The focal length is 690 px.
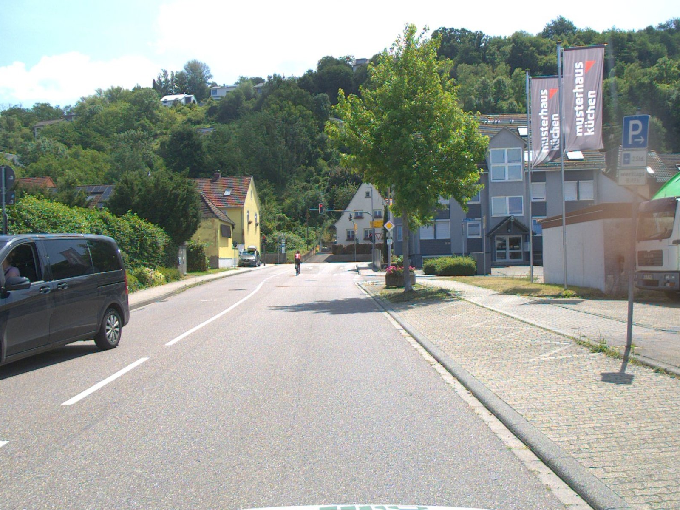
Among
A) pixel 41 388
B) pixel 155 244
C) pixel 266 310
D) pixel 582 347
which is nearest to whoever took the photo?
pixel 41 388

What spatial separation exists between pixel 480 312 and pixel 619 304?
338 centimetres

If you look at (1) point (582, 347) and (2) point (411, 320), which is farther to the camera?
(2) point (411, 320)

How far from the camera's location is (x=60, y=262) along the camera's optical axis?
1001cm

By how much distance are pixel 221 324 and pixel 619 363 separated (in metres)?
8.64

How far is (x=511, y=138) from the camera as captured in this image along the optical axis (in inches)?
2149

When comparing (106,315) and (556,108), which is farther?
(556,108)

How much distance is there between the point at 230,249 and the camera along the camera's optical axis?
222 ft

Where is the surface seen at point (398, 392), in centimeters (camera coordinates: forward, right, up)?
(769, 65, -146)

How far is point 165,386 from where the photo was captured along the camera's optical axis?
7853mm

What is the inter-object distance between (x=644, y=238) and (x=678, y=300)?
5.79ft

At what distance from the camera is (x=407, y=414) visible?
21.8 feet

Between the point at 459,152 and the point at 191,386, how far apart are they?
15.4 metres

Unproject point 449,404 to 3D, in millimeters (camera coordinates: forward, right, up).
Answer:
(7006, 1113, -1451)

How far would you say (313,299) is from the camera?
22042mm

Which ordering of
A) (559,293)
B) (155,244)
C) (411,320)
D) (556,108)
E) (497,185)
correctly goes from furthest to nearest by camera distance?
(497,185) → (155,244) → (556,108) → (559,293) → (411,320)

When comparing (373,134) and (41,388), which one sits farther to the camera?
(373,134)

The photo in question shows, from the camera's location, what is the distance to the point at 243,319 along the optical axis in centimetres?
1577

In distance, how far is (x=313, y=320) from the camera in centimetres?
1544

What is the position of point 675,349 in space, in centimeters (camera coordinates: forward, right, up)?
(885, 432, -116)

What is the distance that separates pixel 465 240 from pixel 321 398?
4922 cm

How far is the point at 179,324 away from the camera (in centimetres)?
1541

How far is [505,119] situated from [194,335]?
174 ft
